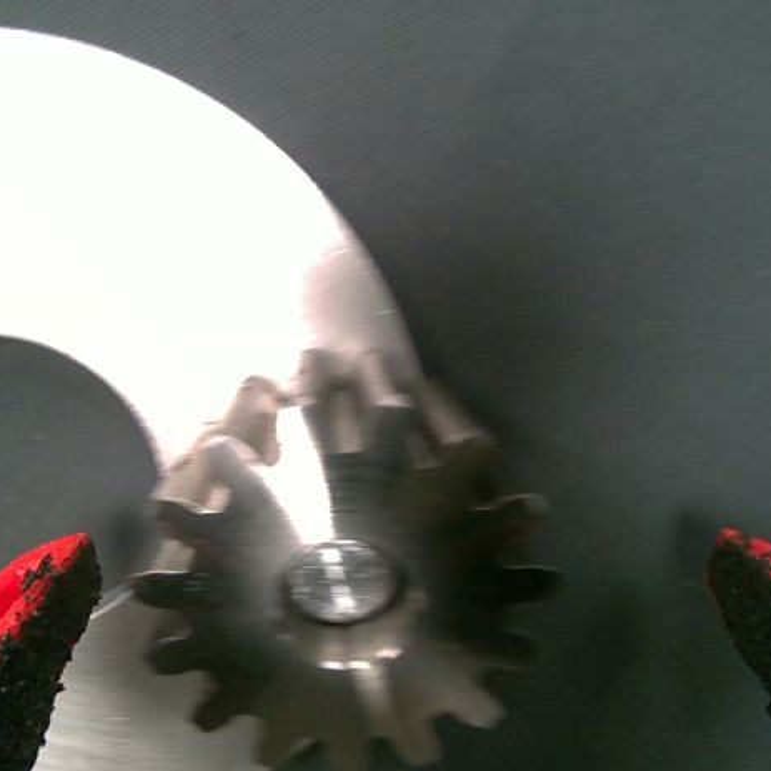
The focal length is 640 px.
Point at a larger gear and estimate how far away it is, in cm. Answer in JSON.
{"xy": [345, 591], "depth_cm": 7.9}
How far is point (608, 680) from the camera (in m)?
0.123
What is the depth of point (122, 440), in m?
0.108
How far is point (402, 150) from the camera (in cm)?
9.9
